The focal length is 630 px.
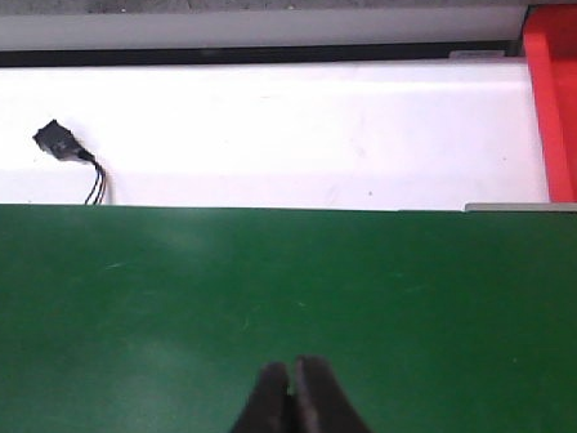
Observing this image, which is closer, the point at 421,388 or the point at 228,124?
the point at 421,388

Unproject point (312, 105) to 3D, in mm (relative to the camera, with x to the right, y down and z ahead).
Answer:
(17, -77, 441)

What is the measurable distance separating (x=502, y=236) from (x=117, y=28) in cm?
31.2

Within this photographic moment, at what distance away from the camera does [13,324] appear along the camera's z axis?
0.300 meters

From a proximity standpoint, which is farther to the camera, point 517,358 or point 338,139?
point 338,139

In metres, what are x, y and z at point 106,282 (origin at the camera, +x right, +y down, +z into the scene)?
(-0.088, 0.032, 0.305)

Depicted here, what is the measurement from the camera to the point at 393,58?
46.3cm

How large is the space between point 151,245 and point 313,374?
220mm

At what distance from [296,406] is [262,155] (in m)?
0.337

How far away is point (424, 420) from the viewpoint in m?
0.252

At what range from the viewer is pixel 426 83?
0.439 metres

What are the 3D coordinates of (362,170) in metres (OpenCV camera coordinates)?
(0.048, -0.029, 0.407)

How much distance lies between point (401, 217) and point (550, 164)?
11.3 cm

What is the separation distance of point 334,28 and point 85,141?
190 mm

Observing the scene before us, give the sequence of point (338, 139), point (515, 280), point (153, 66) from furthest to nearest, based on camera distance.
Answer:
1. point (153, 66)
2. point (338, 139)
3. point (515, 280)

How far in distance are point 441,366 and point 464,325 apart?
0.071 ft

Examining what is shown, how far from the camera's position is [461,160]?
0.403 meters

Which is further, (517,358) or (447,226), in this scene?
(447,226)

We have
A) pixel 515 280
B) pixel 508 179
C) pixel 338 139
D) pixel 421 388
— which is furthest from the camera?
pixel 338 139

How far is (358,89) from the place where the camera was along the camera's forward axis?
17.45 inches

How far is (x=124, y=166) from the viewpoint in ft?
1.408

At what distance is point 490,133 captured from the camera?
0.412 metres

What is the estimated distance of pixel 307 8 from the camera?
0.410 metres
